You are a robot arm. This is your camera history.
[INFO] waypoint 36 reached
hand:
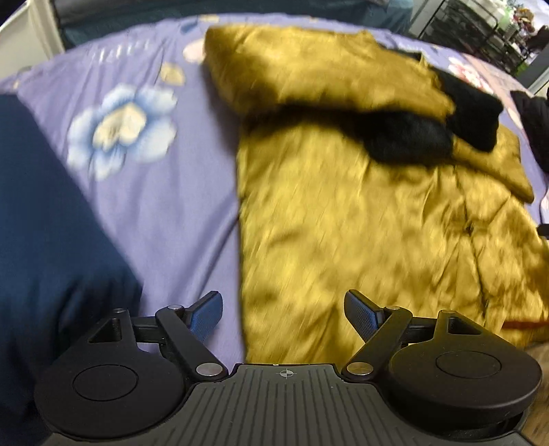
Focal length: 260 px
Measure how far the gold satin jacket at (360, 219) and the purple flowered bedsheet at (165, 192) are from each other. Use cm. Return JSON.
{"answer_cm": 16}
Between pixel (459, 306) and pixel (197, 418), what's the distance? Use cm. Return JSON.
{"answer_cm": 25}
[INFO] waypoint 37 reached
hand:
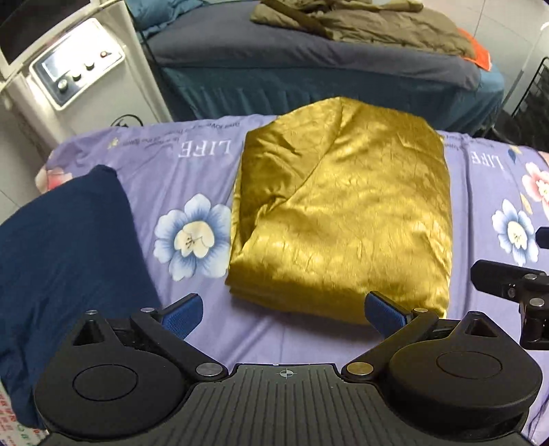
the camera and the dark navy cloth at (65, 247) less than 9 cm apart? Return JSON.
{"answer": false}
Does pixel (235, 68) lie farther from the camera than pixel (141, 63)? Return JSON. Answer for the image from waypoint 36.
{"answer": false}
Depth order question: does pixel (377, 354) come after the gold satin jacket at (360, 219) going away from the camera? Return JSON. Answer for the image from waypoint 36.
{"answer": false}
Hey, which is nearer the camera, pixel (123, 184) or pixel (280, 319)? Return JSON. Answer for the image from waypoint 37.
{"answer": "pixel (280, 319)"}
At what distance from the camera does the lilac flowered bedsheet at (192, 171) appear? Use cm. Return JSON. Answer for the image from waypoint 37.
{"answer_cm": 40}
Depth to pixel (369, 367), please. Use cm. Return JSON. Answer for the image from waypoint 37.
{"answer_cm": 6}
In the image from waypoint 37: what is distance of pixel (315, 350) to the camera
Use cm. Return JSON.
{"answer_cm": 27}
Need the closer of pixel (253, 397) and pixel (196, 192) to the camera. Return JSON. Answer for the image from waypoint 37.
{"answer": "pixel (253, 397)"}
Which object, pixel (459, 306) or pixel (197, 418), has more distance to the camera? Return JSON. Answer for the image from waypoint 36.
{"answer": "pixel (459, 306)"}
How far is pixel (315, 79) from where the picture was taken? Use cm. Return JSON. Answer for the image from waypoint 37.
{"answer_cm": 76}
